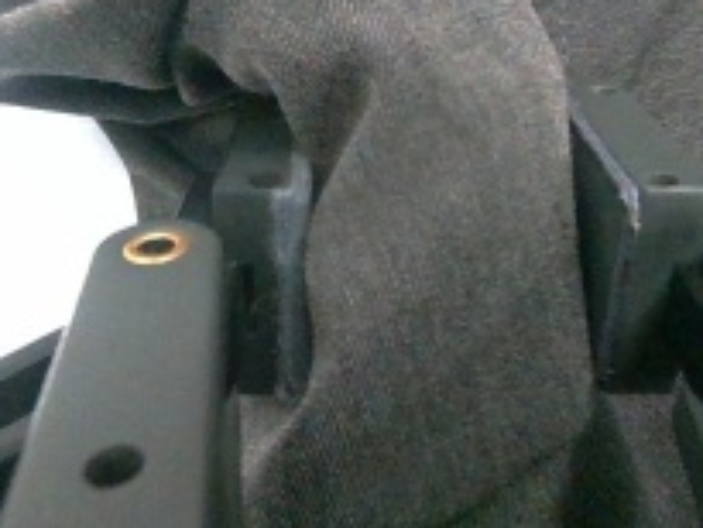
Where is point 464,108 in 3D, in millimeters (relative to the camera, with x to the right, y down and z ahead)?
(13, -18, 83)

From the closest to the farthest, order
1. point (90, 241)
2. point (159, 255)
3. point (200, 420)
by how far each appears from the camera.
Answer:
point (200, 420) → point (159, 255) → point (90, 241)

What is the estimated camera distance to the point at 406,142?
0.083m

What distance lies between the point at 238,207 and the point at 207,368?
24 mm

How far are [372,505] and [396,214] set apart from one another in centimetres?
3.3

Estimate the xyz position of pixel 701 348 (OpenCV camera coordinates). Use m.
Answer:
(0.037, 0.009, 0.078)

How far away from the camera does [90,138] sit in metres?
0.127

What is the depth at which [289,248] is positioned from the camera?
8.5cm

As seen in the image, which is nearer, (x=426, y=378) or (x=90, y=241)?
(x=426, y=378)

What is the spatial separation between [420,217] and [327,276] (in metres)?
0.012

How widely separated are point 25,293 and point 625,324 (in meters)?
0.091

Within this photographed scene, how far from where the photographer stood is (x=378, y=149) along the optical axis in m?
0.084

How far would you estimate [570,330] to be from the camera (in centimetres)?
8.6

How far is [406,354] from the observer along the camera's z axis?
0.082 m

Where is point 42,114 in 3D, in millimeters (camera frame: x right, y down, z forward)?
(-53, -26, 127)

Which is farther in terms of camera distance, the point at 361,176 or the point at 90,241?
the point at 90,241

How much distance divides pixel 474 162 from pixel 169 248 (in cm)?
3.5

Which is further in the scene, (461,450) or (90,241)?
(90,241)

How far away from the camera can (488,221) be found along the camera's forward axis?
0.273ft

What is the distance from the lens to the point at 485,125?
83 millimetres

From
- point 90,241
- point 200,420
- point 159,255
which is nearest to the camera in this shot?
point 200,420

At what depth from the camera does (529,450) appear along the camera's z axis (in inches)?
3.39
